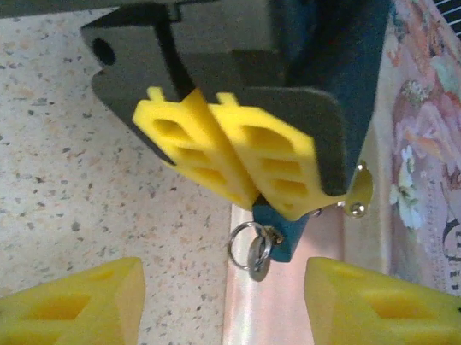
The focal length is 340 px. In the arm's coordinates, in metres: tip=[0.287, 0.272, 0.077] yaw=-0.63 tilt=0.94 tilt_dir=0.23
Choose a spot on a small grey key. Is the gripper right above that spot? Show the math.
Small grey key: pixel (258, 260)
Spot straight below the gripper: (120, 255)
Offset right in the image ≈ 0.017 m
Offset up in the image ≈ 0.002 m
Image right, in the arm's axes = (cos(yaw), sin(yaw)) = (cos(-0.63), sin(-0.63)) = (0.808, -0.589)
Image up, in the arm's axes = (-sin(yaw), cos(yaw)) = (0.589, 0.808)
Move = offset right * image right + offset up * image up = 0.017 * (0.808, -0.589) + 0.002 * (0.589, 0.808) = (0.015, -0.008) m
Goal = tip + move = (0.287, 0.272) + (0.015, -0.008) = (0.302, 0.264) m
Length of the move = sqrt(0.015^2 + (-0.008)^2) = 0.017 m
Lined up (within 0.02 m)? 0.017 < 0.02, so yes
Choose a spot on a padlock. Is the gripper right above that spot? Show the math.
Padlock: pixel (358, 192)
Spot straight below the gripper: (120, 255)
Offset right in the image ≈ 0.058 m
Offset up in the image ≈ 0.025 m
Image right, in the arm's axes = (cos(yaw), sin(yaw)) = (cos(-0.63), sin(-0.63)) = (0.808, -0.589)
Image up, in the arm's axes = (-sin(yaw), cos(yaw)) = (0.589, 0.808)
Move = offset right * image right + offset up * image up = 0.058 * (0.808, -0.589) + 0.025 * (0.589, 0.808) = (0.062, -0.014) m
Goal = tip + move = (0.287, 0.272) + (0.062, -0.014) = (0.349, 0.258) m
Length of the move = sqrt(0.062^2 + (-0.014)^2) = 0.064 m
Lined up (within 0.02 m)? 0.064 >= 0.02, so no
